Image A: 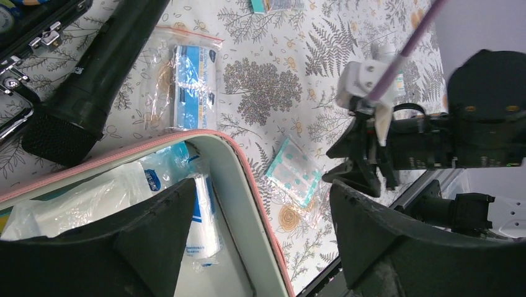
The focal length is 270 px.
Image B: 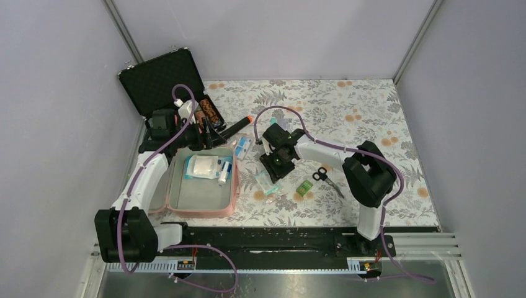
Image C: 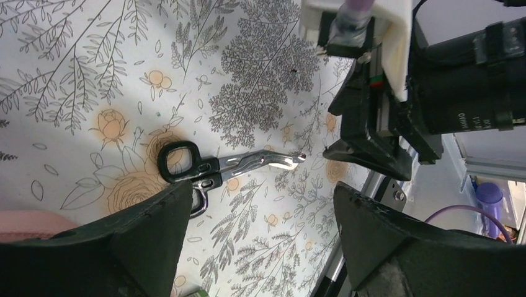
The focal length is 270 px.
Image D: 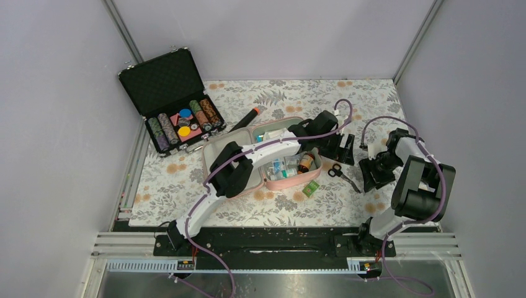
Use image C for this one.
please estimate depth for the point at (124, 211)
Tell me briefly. Roughly 9.5 cm from the viewpoint.
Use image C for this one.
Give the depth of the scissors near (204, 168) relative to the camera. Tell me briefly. Estimated at 21.5 cm.
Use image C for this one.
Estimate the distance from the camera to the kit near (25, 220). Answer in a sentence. It's about 15.4 cm away.
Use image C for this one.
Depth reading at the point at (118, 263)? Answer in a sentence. Its depth is about 7.4 cm.
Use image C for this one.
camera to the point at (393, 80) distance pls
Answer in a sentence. It's about 13.2 cm away.
